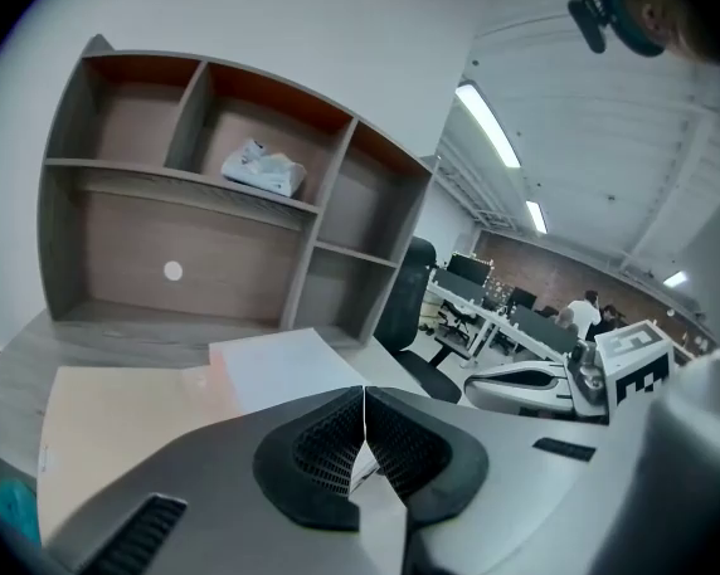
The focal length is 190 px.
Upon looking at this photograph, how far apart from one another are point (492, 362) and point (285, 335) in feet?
11.093

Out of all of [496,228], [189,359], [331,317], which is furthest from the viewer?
[496,228]

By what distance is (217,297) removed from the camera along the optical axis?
44.3cm

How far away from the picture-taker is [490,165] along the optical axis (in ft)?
7.498

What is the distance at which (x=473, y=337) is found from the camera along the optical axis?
9.524 feet

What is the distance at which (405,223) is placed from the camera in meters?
0.518

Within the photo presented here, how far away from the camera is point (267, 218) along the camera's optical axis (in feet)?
1.394

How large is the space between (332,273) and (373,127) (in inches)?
15.86

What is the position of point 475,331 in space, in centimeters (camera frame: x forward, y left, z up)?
(305.1, -207.3, -78.4)

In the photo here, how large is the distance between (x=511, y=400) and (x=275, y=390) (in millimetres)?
319

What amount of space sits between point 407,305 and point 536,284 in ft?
14.885

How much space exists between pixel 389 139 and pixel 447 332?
3375 mm

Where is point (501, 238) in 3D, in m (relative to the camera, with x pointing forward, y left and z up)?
(4.214, -3.686, 1.314)

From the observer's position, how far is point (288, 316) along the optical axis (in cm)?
43.1

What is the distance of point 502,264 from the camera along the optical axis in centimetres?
415.2

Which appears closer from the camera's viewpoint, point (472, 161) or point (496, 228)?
point (472, 161)

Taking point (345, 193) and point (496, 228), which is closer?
point (345, 193)

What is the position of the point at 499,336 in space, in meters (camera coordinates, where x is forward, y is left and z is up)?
(3.296, -2.849, -0.989)

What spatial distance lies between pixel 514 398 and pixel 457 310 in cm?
326.3

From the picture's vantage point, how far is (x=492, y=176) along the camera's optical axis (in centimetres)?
253.2

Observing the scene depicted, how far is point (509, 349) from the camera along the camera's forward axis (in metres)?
3.172

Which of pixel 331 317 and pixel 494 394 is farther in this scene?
pixel 331 317

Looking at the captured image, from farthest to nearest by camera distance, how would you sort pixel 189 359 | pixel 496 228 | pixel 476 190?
pixel 496 228 > pixel 476 190 > pixel 189 359
